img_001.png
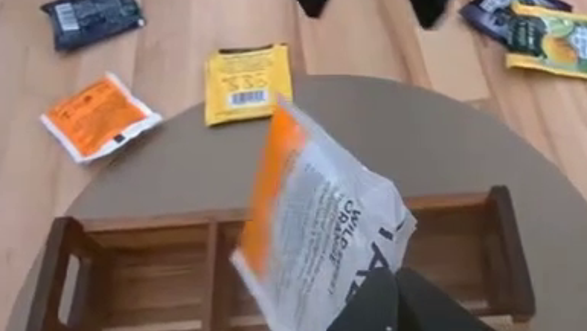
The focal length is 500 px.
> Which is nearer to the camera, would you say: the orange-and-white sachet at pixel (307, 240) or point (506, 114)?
the orange-and-white sachet at pixel (307, 240)
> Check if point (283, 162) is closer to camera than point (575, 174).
yes
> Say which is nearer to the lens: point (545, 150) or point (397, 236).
point (397, 236)
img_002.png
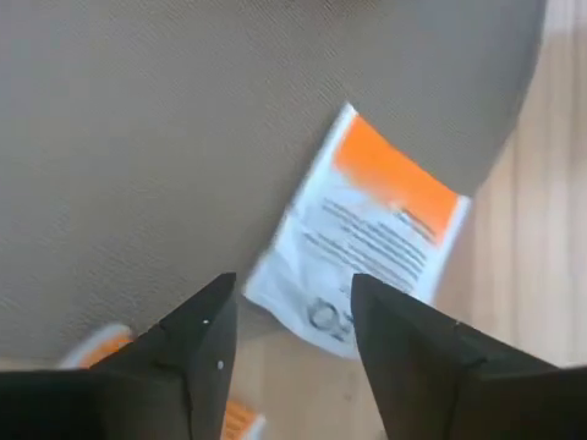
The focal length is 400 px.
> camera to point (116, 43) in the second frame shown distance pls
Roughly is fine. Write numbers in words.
twelve centimetres
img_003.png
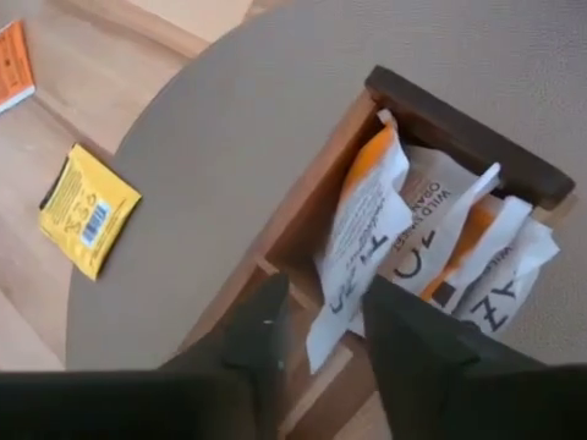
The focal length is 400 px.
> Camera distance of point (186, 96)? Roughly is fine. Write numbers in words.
twenty-four centimetres
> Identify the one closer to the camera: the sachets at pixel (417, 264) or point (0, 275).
the sachets at pixel (417, 264)
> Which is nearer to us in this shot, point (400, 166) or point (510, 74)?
point (400, 166)
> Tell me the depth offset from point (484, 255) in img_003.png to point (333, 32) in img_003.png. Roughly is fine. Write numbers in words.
ten centimetres
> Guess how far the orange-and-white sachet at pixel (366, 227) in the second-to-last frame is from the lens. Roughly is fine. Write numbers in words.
fifteen centimetres
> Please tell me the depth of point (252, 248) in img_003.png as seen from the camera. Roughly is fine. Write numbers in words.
sixteen centimetres
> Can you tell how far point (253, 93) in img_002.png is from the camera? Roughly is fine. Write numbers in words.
thirteen centimetres
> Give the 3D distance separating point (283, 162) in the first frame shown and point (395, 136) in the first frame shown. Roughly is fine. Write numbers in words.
twenty-one centimetres
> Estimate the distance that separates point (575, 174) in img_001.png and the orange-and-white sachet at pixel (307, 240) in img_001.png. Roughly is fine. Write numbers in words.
twenty-six centimetres
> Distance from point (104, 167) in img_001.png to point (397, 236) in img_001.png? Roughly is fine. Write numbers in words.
thirty-one centimetres
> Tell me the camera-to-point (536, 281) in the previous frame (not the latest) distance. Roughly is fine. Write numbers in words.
nineteen centimetres
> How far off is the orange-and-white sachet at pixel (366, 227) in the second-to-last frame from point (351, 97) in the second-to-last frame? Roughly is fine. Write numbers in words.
five centimetres
